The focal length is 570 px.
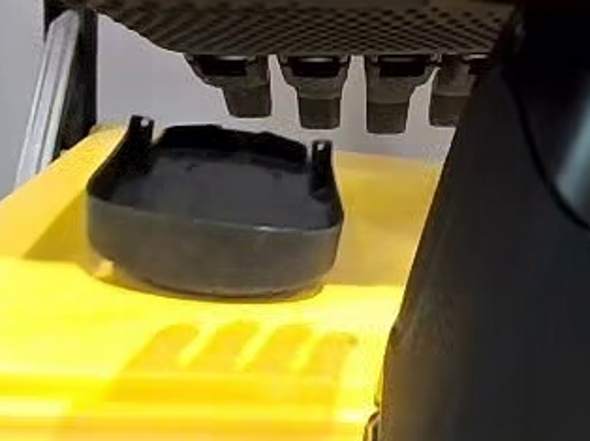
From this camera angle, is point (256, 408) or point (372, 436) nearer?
point (372, 436)

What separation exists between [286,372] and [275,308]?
0.187 ft

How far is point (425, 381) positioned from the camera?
0.073 meters

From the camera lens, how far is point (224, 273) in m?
0.307

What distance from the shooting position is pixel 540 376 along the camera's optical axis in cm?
6.0

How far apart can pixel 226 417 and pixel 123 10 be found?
20.2cm

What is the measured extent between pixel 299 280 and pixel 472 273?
10.07 inches

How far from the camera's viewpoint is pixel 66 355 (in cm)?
26.1

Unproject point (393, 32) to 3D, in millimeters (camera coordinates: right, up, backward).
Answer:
(14, 27, -78)

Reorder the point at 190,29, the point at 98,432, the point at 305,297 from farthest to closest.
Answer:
the point at 305,297, the point at 98,432, the point at 190,29

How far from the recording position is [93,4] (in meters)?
0.075

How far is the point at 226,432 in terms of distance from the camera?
24.7 cm

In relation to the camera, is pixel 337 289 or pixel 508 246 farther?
pixel 337 289

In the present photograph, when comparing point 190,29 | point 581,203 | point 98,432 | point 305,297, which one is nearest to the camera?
point 581,203

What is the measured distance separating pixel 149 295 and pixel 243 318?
5.2 centimetres

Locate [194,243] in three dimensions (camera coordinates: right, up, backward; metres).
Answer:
(-0.051, -0.011, -0.301)

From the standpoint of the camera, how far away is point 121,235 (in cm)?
30.7

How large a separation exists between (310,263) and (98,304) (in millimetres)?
108

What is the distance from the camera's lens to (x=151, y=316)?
0.976 feet

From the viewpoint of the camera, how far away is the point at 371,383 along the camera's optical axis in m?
0.265

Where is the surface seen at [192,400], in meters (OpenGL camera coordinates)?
(-0.042, -0.075, -0.251)

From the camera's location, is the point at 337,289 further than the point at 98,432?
Yes
